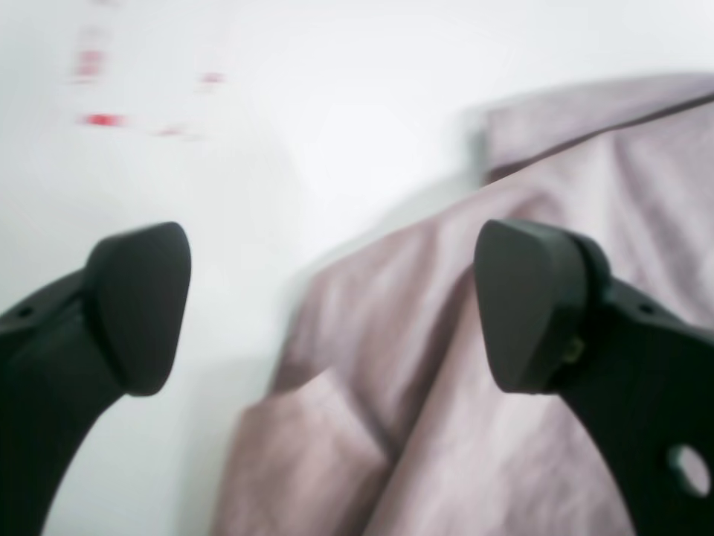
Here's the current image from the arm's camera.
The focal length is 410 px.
Prompt: How far does the camera sit from the point at (152, 251)? No need to be exact. Reply in plain English.
Response: Depth: 9 cm.

Prompt: Which object has the greater depth, the point at (291, 192) or the point at (25, 511)? Reply in plain English.
Response: The point at (291, 192) is the farther one.

Prompt: Measure how far the point at (58, 415) and the point at (152, 251) are from each other. No need to be exact. Reply in plain English.
Response: Approximately 4 cm.

Prompt: What depth would a depth sensor at the camera report for the point at (359, 106)? No need to be exact. Reply in plain English.
Response: Roughly 25 cm from the viewpoint.

Prompt: What's the z-distance of the point at (58, 415) from the camera? No need to be exact. Reply in plain English.
Response: 6 cm.

Prompt: How far off is the point at (248, 484) from whoever took this picture? No need to be exact. Reply in plain English.
Response: Looks like 20 cm.

Prompt: The point at (64, 244) is how far from the camera? No need to be exact. Reply in plain English.
Response: Somewhere near 23 cm.

